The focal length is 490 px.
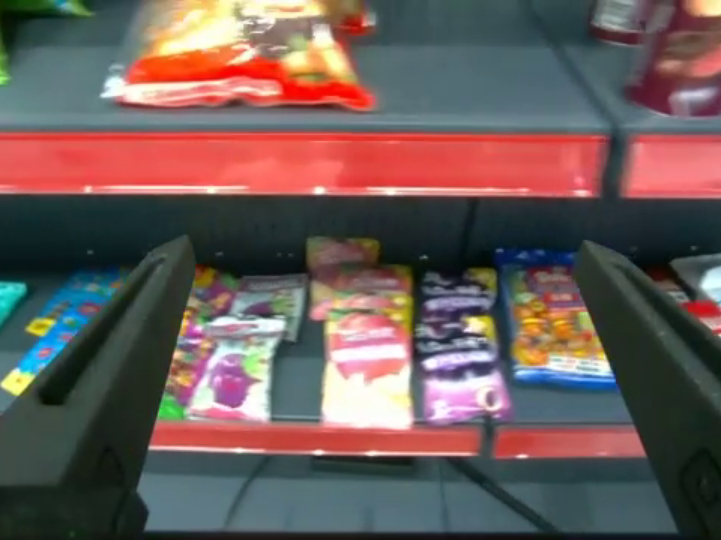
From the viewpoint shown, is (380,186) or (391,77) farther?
(391,77)

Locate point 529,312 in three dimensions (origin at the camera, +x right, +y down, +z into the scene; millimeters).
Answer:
(234, 61, 695)

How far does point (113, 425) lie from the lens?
0.269ft

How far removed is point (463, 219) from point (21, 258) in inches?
27.96

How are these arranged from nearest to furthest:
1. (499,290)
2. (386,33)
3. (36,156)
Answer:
(36,156) → (386,33) → (499,290)

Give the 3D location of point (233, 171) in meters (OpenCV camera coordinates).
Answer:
(-0.084, -0.064, 0.327)

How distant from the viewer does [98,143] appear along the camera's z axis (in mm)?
324

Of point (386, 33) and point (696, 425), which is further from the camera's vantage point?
point (386, 33)

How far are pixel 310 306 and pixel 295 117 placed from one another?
436 millimetres

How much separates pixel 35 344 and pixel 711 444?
31.54 inches

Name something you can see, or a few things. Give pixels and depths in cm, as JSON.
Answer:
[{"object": "purple chip canister", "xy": [697, 53], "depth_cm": 30.7}]

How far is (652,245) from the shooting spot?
79.5 centimetres

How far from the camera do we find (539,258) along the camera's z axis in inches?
30.06

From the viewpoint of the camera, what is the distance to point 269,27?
328mm

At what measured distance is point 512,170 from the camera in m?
0.33

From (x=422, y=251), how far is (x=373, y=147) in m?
0.47

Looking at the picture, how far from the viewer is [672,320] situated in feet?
0.33

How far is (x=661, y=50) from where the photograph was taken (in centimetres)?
32.1
